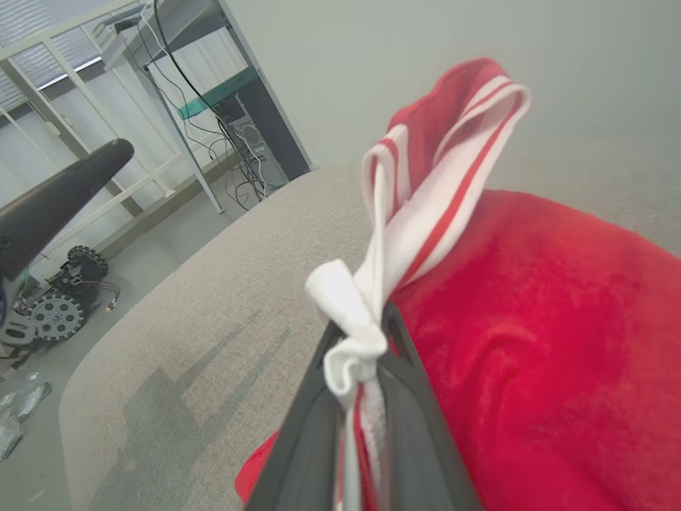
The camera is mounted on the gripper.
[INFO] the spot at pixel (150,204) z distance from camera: 225.2 cm
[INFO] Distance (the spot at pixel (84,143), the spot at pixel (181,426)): 236.4 cm
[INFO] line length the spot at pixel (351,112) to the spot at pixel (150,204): 187.0 cm
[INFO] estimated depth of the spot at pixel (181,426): 26.2 cm
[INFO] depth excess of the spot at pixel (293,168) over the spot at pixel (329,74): 81.8 cm
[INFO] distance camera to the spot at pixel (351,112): 81.8 cm
